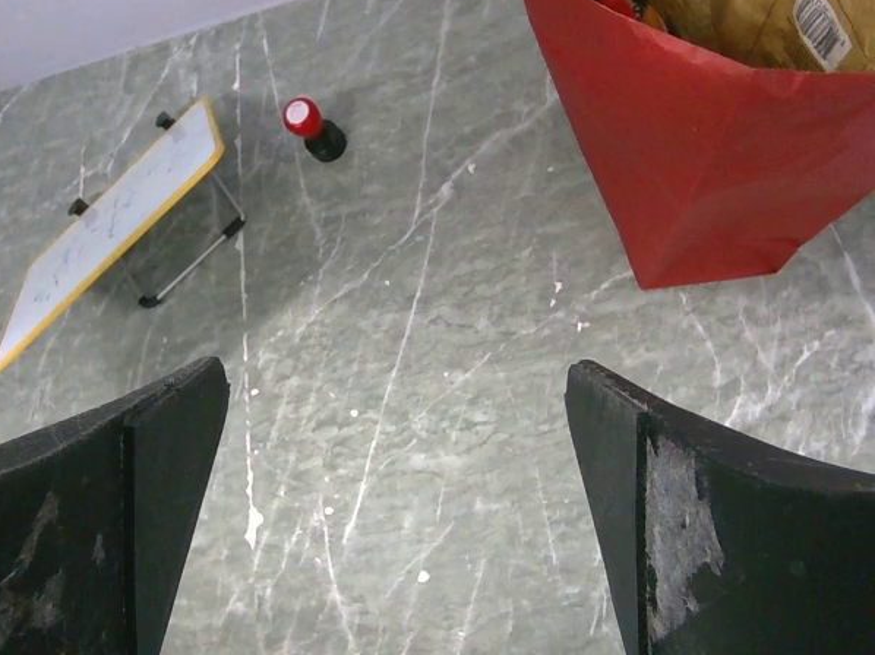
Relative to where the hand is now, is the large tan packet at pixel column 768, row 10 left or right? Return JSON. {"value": "right"}
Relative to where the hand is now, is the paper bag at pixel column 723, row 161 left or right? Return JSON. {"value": "right"}
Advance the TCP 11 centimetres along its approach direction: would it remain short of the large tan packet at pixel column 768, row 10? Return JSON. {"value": true}
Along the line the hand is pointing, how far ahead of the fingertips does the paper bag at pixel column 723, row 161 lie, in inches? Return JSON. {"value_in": 6.9}
